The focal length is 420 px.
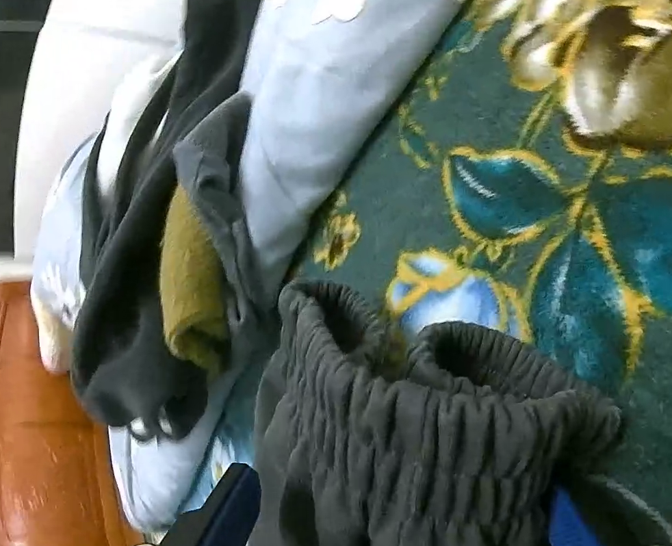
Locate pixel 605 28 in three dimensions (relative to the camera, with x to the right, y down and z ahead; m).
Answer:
(0.088, -0.094, 0.109)

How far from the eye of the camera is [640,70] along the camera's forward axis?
0.322ft

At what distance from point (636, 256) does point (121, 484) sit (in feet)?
2.72

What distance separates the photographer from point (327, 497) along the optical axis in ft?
0.35

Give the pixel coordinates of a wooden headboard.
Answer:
(34, 469)

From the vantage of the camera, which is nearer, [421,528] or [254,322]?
[421,528]

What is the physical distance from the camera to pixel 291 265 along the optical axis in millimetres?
276

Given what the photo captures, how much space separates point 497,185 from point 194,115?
220 millimetres

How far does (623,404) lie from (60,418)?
53.32 inches

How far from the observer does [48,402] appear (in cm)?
102.6

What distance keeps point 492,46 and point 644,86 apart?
0.242 feet

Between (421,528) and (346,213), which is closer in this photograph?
(421,528)

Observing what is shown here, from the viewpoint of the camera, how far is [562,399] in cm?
9.1

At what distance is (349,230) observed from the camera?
22.8 centimetres

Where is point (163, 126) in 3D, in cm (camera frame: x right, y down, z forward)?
(-13.7, -12.0, 30.1)

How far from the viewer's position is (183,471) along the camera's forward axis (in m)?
0.43

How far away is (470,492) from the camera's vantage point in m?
0.09

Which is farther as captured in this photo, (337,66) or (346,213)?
(346,213)
